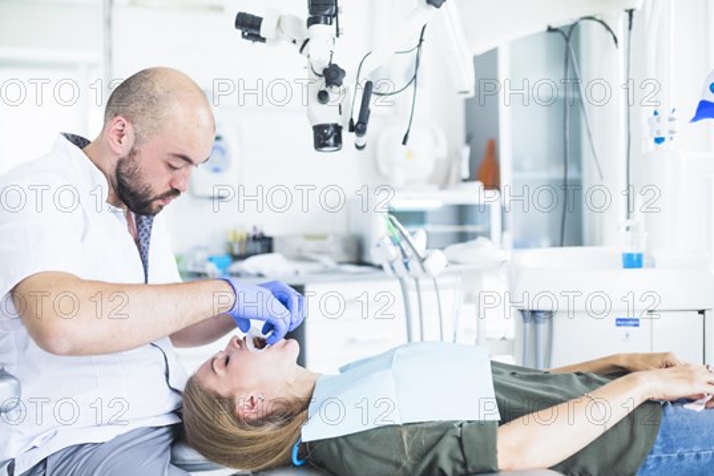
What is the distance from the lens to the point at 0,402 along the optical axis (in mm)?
1071

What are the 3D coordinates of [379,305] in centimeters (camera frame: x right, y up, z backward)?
(8, -25, -264)

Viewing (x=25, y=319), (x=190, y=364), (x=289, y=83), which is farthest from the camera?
(x=289, y=83)

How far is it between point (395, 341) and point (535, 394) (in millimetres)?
1274

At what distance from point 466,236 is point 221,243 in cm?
103

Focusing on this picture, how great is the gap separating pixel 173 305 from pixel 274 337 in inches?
10.8

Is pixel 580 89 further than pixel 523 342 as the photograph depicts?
Yes

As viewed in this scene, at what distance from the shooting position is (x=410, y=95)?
3.14 metres

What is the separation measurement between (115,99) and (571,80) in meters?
2.33

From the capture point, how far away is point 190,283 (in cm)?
118

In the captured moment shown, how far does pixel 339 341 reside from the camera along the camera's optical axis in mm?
2573

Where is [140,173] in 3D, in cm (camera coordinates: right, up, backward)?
(-41, 12, -136)

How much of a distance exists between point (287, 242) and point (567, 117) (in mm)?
1336

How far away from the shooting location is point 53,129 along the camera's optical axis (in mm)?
2684

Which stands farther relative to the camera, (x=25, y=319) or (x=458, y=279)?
(x=458, y=279)

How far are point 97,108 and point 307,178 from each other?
90cm

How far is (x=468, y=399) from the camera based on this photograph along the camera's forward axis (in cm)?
122

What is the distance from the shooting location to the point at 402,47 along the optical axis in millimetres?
1550

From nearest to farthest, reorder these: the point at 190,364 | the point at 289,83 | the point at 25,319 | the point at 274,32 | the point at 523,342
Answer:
the point at 25,319
the point at 274,32
the point at 523,342
the point at 190,364
the point at 289,83

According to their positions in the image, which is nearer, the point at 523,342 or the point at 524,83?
the point at 523,342

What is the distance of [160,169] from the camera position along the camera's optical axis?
1367 mm

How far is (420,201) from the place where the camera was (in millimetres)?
2862

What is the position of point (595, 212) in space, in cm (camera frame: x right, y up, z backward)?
(102, 11, -312)
